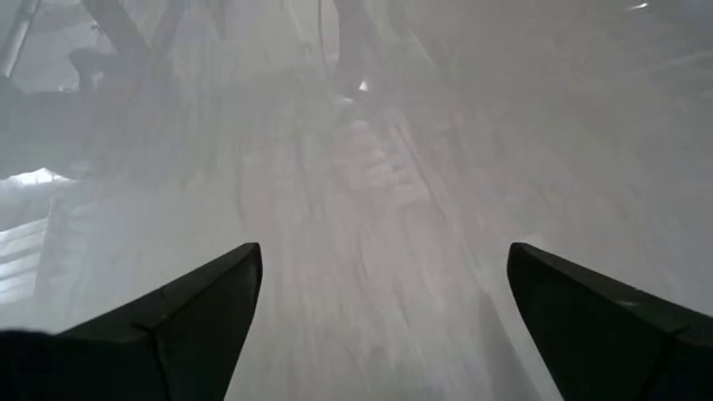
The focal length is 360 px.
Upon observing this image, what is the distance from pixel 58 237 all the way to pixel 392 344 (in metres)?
0.155

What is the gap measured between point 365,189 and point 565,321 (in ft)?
0.305

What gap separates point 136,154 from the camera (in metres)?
0.185

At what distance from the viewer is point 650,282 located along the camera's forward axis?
12.6cm

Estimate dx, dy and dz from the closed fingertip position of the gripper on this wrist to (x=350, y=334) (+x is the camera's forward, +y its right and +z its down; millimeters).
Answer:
(18, -12, 29)

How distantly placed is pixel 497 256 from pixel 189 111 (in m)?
0.171

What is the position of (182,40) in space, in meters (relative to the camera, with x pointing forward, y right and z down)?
(0.234, -0.113, -0.104)

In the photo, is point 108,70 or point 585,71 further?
point 108,70

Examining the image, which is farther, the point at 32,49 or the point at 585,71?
the point at 32,49

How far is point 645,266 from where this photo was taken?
5.08 inches

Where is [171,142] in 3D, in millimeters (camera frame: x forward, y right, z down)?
(187, -95, -30)

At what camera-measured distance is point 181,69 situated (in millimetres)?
219

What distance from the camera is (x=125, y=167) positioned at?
0.181 metres

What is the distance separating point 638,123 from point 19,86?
0.349 m

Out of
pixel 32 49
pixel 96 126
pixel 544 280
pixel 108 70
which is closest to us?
pixel 544 280

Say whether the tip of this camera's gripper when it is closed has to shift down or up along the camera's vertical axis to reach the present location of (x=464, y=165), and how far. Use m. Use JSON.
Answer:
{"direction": "up", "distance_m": 0.034}

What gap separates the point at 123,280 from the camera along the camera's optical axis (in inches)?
5.82

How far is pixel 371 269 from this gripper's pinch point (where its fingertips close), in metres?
0.032

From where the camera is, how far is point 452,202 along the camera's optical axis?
151mm

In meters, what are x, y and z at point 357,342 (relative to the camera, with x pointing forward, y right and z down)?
(0.126, 0.001, 0.050)

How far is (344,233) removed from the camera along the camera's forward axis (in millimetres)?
149

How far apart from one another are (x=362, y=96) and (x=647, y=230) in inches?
5.38

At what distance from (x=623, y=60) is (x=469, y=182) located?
11.3 cm

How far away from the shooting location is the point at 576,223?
0.461 ft

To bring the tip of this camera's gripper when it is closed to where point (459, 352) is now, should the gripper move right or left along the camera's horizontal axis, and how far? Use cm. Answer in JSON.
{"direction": "right", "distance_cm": 2.4}

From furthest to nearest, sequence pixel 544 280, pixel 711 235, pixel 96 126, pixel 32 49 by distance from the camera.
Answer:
pixel 32 49, pixel 96 126, pixel 711 235, pixel 544 280

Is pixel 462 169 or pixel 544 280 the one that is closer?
pixel 544 280
